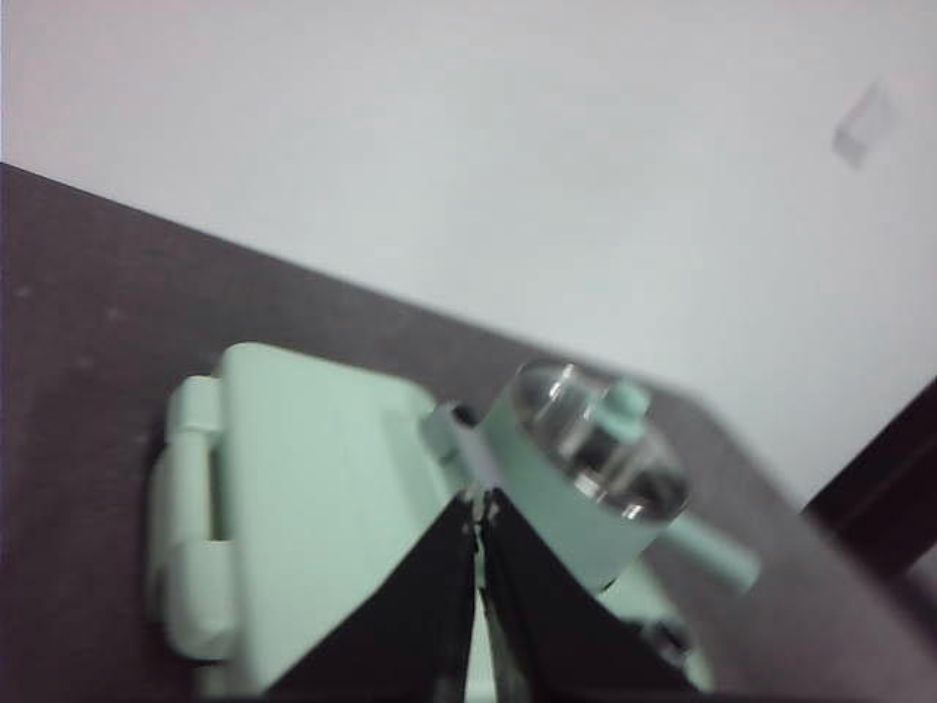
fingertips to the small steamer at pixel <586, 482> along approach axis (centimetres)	26
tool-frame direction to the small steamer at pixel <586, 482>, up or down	down
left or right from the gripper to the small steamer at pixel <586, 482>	right
